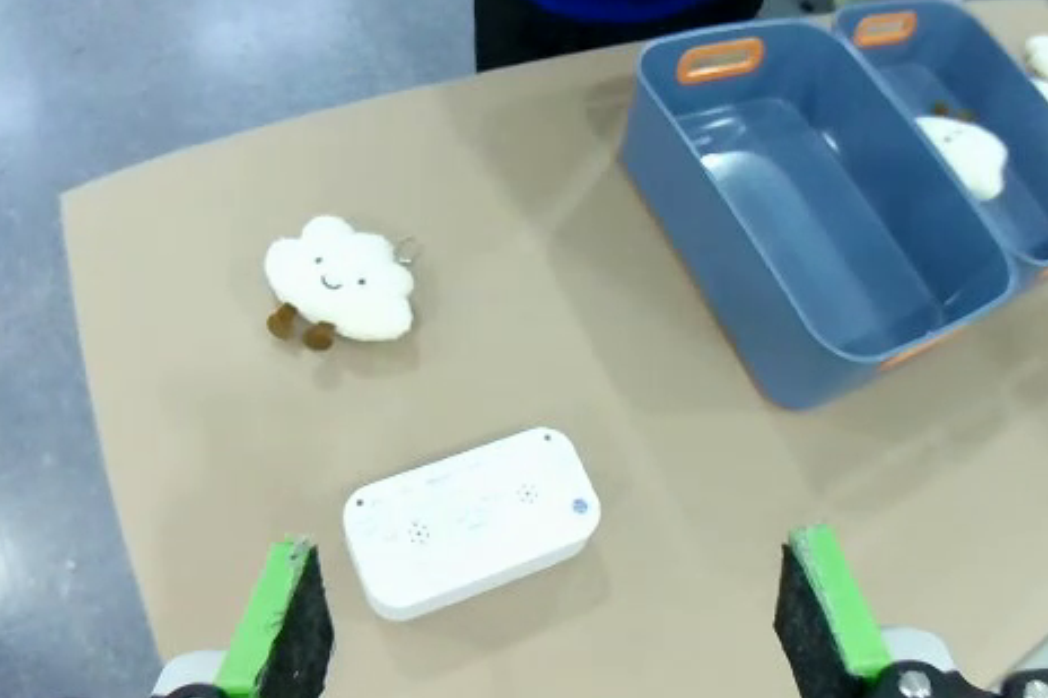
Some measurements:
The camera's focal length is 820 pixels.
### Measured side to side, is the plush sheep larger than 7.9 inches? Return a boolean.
False

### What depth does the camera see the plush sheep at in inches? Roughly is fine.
20

